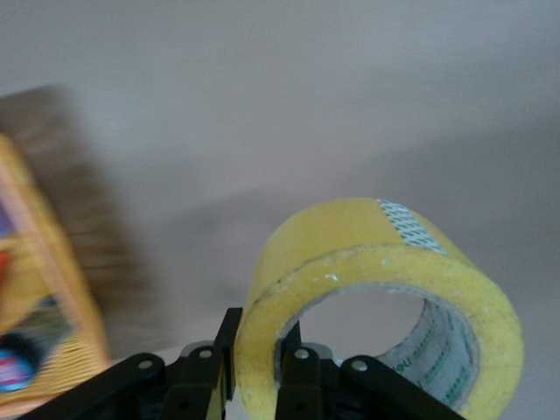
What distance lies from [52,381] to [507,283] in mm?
471

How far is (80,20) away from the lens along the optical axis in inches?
10.90

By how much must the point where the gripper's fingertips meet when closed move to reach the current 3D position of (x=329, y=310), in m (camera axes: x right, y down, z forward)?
(0.060, 0.041, 0.199)

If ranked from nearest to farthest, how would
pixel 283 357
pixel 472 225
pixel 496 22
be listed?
pixel 283 357
pixel 496 22
pixel 472 225

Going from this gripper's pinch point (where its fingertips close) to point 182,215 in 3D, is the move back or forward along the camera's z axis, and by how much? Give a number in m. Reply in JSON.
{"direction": "forward", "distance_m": 0.165}

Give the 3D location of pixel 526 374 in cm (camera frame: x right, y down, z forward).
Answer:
(28.2, 18.7, 39.0)

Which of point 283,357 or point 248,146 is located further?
point 248,146

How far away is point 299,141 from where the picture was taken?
12.11 inches

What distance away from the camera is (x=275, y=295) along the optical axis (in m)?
0.116

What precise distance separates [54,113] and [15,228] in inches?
4.16

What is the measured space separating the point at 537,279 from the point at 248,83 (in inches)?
13.86

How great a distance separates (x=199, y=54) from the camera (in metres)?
0.285

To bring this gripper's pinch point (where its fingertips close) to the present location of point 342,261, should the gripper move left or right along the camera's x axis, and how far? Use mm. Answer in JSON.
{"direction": "right", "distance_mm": 30}

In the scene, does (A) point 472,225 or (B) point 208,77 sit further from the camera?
(A) point 472,225

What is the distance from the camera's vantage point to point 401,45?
0.282m

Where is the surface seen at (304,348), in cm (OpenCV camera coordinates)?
(0.8, 4.8, 12.1)

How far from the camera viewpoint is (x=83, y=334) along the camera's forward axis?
11.41 inches

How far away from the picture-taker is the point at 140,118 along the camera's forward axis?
0.987ft

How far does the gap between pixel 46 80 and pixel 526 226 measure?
18.28 inches

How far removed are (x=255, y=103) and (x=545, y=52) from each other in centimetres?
24.8

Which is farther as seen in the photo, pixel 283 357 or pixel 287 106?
pixel 287 106

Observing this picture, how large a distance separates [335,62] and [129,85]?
178 mm

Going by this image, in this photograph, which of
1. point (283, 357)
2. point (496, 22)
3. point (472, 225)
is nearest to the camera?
point (283, 357)

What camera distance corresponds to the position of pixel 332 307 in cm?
36.2

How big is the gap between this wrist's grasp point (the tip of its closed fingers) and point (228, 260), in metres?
0.186

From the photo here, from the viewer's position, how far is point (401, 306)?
0.361 m

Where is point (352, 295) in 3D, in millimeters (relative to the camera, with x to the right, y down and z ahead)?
(73, 86, 357)
